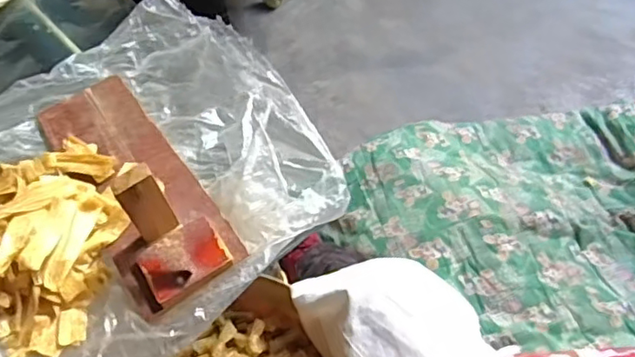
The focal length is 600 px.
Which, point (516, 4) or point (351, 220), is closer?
point (351, 220)

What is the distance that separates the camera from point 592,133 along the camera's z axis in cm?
121.2

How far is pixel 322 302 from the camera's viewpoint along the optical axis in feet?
2.19

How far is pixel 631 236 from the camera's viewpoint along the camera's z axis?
976 millimetres

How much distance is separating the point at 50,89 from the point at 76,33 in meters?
0.95

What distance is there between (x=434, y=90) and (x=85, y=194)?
87.1 centimetres

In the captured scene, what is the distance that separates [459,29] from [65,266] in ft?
3.60

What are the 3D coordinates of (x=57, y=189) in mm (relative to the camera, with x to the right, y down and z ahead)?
(-280, 12, 646)

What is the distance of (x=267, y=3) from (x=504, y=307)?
3.431 ft

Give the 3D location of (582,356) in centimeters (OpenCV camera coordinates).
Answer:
(14.2, 9.6, 32.2)

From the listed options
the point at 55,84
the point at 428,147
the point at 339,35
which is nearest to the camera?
the point at 55,84

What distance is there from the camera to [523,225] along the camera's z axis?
3.216 feet

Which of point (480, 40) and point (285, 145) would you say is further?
point (480, 40)

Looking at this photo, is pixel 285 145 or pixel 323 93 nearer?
pixel 285 145

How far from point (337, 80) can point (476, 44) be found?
33.2cm

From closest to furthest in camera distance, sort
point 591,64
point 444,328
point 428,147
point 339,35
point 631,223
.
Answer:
point 444,328
point 631,223
point 428,147
point 591,64
point 339,35

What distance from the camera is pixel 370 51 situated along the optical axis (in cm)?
144.2

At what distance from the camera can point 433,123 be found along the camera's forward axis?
1235 mm

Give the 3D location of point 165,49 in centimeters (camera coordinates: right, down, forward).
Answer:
(-20.2, -17.1, 79.5)

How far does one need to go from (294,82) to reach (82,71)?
0.70 m

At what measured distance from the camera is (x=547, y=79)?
1333mm

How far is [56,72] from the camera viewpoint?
80.5 cm

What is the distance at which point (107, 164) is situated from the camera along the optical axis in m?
0.69
